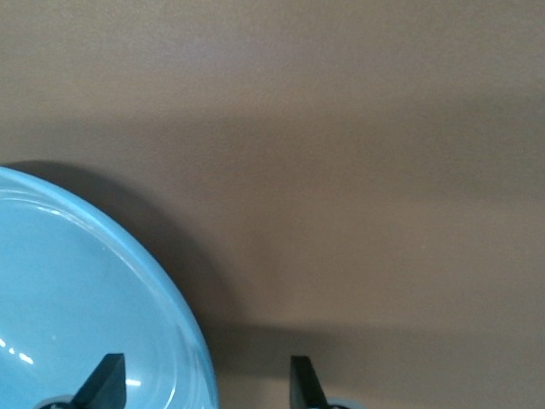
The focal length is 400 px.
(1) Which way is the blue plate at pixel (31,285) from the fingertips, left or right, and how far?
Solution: left: 9.0cm
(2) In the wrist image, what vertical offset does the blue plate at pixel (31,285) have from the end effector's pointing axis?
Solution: up: 2.9cm
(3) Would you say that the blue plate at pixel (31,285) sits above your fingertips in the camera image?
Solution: yes
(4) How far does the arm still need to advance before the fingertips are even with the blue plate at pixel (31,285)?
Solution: 3.4cm
